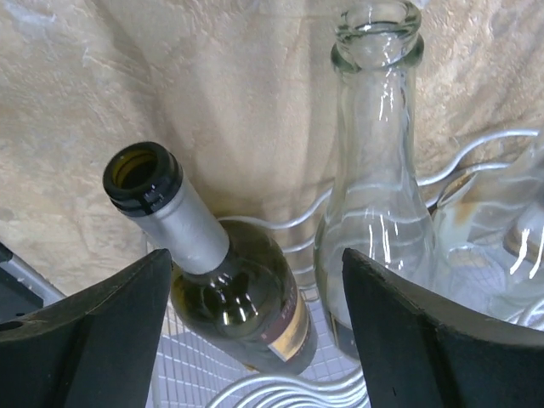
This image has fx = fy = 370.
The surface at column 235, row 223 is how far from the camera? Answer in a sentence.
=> The estimated depth of the surface at column 235, row 223 from the camera is 216 millimetres.
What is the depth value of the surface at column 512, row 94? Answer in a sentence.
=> The range from the camera to the surface at column 512, row 94 is 218 millimetres.
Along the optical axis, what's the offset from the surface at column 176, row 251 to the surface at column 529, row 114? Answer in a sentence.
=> The additional distance from the camera to the surface at column 529, row 114, beyond the surface at column 176, row 251, is 80 millimetres.
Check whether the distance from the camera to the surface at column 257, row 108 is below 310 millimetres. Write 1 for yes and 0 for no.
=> 1
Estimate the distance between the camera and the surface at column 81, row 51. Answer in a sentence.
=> The camera is separated from the surface at column 81, row 51 by 135 millimetres.
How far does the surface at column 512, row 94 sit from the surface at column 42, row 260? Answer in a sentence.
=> The Euclidean distance from the surface at column 42, row 260 to the surface at column 512, row 94 measures 309 millimetres.
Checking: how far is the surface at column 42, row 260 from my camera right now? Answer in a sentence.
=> From where the picture was taken, the surface at column 42, row 260 is about 237 millimetres away.
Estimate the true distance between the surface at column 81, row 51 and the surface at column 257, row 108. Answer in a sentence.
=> As the crow flies, the surface at column 81, row 51 to the surface at column 257, row 108 is 78 millimetres.
